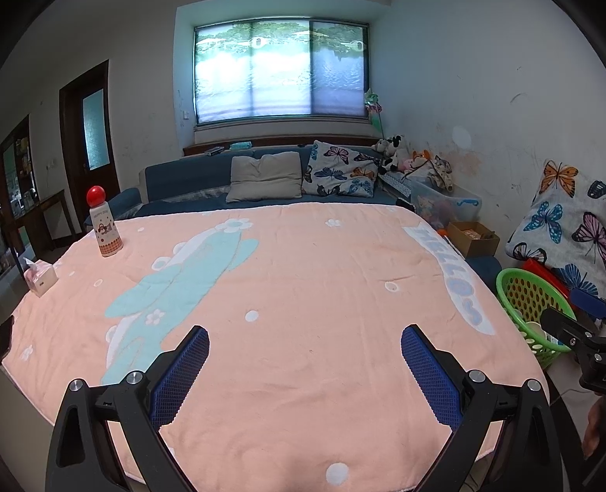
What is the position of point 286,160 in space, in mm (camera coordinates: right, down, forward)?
(-138, -707, 1898)

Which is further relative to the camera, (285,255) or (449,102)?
(449,102)

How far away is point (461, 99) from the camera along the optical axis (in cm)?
107.0

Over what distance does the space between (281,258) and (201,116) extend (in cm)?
273.4

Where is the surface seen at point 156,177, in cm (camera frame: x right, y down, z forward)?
(-135.1, -65.3, 185.7)

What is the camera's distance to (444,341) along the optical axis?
0.274 m

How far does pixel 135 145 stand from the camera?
1788 millimetres

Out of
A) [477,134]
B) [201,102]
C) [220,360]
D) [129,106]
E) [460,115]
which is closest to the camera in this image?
[220,360]

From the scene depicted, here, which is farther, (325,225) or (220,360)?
(325,225)

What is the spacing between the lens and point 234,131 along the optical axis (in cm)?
241.5

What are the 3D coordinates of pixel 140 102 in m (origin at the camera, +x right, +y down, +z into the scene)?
(-1.543, -1.413, 1.591)

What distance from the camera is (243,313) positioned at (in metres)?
0.341

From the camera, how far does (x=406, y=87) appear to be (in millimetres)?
1665

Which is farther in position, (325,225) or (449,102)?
(449,102)

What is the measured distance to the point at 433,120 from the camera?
4.716ft

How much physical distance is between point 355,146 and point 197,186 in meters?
1.472

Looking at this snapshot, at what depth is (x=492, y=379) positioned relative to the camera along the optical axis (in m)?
0.203

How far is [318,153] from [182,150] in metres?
1.348

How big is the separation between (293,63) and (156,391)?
3.049m

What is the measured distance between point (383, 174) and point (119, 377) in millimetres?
2127

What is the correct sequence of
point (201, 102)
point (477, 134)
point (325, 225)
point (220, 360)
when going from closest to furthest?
point (220, 360)
point (325, 225)
point (477, 134)
point (201, 102)

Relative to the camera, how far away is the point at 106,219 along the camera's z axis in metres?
0.469

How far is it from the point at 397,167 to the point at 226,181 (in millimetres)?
1450
